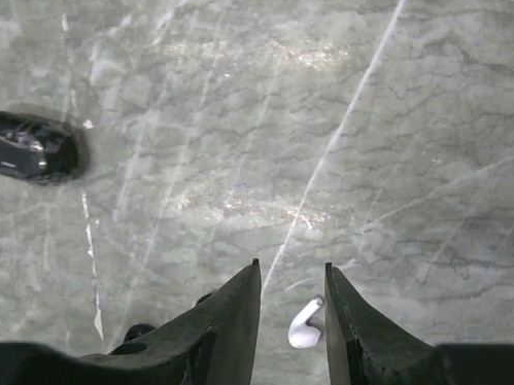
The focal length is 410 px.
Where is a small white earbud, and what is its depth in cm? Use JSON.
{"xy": [303, 336], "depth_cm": 23.0}
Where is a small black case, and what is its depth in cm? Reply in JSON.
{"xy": [26, 147], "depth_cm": 22.9}
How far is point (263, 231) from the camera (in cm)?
23.0
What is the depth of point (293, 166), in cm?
21.5
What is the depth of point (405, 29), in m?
0.182
